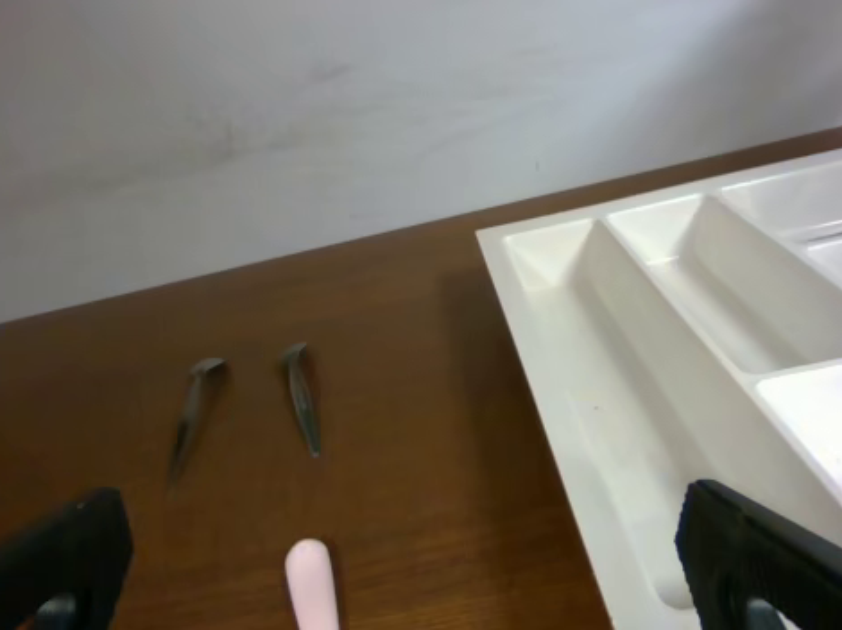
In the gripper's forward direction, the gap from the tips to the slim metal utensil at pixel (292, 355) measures three hundred twenty-two millimetres.
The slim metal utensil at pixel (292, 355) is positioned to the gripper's left.
